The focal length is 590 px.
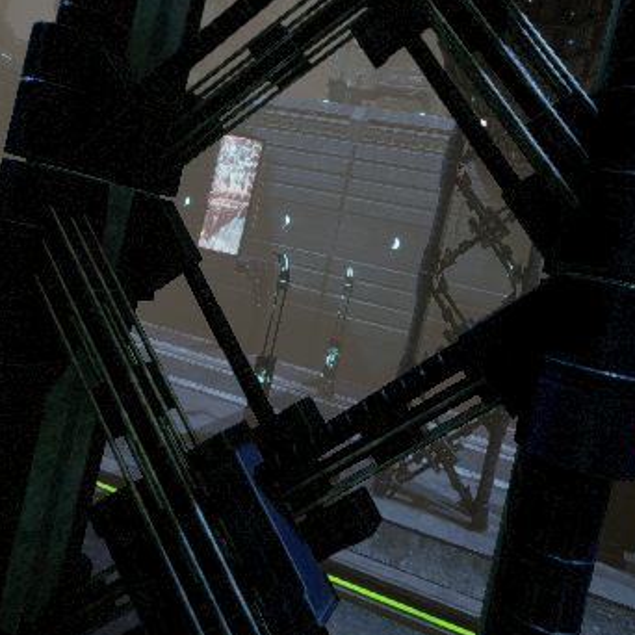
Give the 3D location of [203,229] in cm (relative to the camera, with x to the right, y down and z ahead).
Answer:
(-634, -510, 3268)

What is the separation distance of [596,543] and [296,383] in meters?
25.3

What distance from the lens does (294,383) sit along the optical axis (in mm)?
27239

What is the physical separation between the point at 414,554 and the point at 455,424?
504 inches

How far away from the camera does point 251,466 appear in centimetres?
257

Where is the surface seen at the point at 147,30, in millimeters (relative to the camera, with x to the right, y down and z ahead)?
(-912, -1549, 3024)

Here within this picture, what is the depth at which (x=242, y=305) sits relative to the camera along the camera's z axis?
32151 millimetres

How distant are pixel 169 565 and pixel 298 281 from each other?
28.6 m

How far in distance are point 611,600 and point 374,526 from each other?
1303cm

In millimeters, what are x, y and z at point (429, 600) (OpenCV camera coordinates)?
(2274, 5594, 12786)

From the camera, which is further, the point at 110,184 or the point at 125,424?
the point at 110,184

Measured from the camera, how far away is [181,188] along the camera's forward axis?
109ft

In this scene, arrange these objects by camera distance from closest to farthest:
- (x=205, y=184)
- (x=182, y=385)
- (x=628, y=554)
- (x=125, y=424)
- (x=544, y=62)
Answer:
(x=544, y=62) < (x=125, y=424) < (x=628, y=554) < (x=182, y=385) < (x=205, y=184)

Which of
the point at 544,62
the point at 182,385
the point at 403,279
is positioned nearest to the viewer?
the point at 544,62

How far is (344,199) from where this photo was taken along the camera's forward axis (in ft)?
99.1

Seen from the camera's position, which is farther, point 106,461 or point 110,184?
point 106,461

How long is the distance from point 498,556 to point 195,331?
31646mm

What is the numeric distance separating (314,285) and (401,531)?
1739 cm

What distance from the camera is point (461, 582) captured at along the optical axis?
560 inches

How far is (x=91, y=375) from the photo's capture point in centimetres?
342

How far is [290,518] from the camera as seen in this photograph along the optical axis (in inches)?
103

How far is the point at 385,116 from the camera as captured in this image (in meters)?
29.9
